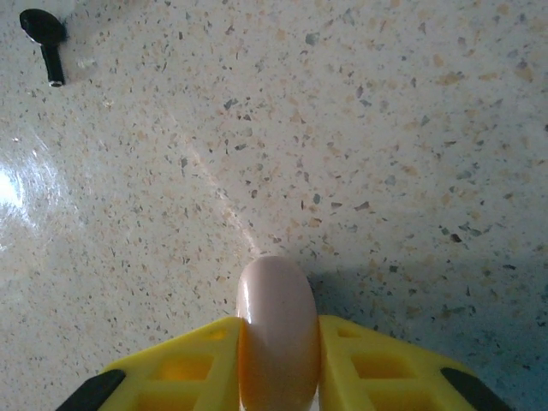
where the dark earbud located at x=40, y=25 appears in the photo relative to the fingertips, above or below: Above.
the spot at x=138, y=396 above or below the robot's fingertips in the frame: Below.
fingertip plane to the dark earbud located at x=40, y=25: 0.105 m.
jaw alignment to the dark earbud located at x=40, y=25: 0.109 m left, 0.080 m up.
